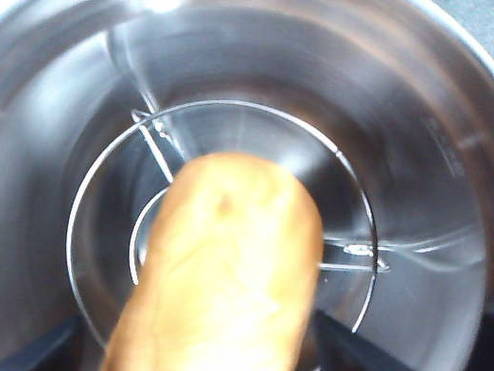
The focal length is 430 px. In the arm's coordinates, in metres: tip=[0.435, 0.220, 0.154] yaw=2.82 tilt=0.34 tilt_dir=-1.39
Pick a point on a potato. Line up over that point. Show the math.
Potato: at (215, 302)
Spot straight below the gripper: (202, 328)
Offset right in the image: about 0.005 m
Offset up in the image: about 0.012 m
Image right, in the arm's axes = (cos(yaw), sin(yaw)) = (cos(2.82), sin(2.82)) = (-0.949, 0.316)
Image up, in the arm's axes = (-sin(yaw), cos(yaw)) = (-0.316, -0.949)
Move = offset right * image right + offset up * image up = 0.005 * (-0.949, 0.316) + 0.012 * (-0.316, -0.949) = (-0.009, -0.010) m
New position = tip + move = (0.435, 0.220) + (-0.009, -0.010) = (0.426, 0.210) m
Length of the move = sqrt((-0.009)^2 + (-0.010)^2) = 0.013 m
Already lined up (within 0.02 m)? 0.013 < 0.02, so yes
